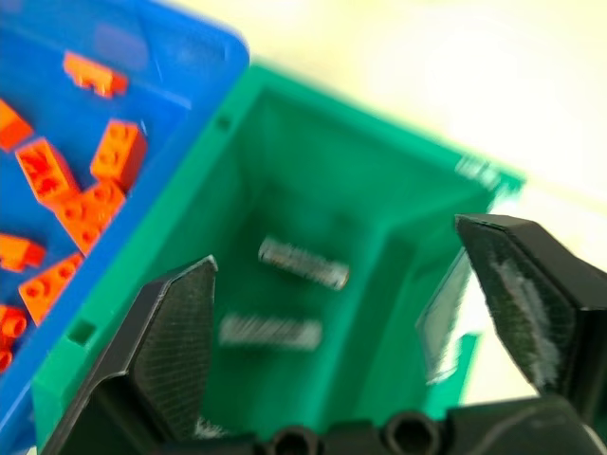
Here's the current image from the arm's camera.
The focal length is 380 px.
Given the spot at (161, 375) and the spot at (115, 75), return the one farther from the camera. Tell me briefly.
The spot at (115, 75) is further.
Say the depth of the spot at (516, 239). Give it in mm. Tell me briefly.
The camera is 74 millimeters from the spot at (516, 239).
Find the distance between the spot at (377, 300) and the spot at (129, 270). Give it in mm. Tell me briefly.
Best guess: 137 millimeters.
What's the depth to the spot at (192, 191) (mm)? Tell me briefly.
Depth: 136 millimeters.
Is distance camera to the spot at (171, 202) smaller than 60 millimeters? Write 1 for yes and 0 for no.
0
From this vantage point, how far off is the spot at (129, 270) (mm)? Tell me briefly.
It's about 122 millimeters away.
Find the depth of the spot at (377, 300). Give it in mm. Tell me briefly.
Roughly 212 millimeters.
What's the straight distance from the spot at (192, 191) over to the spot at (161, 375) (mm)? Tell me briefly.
Straight line: 80 millimeters.
